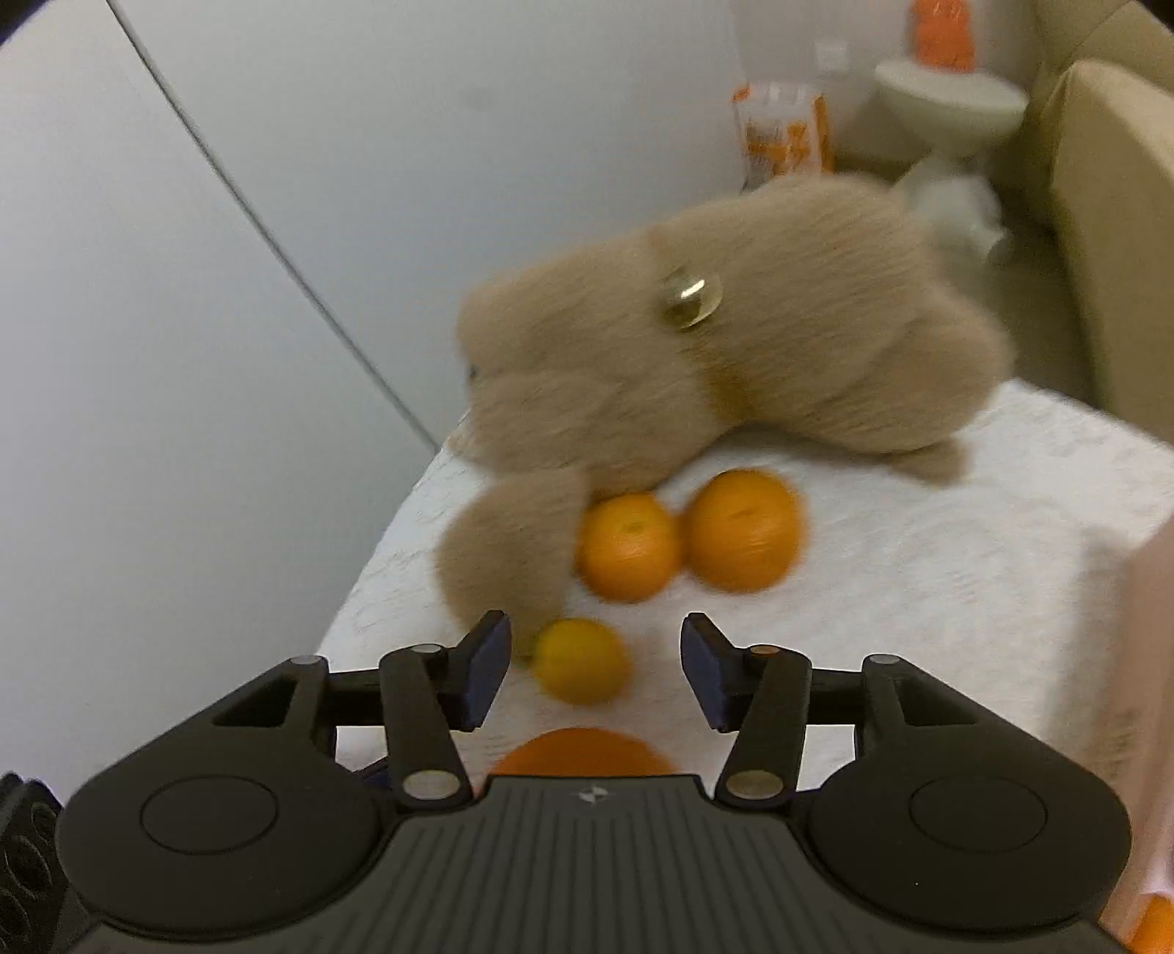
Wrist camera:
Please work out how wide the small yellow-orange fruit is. 3.8 centimetres
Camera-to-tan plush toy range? 17.6 centimetres
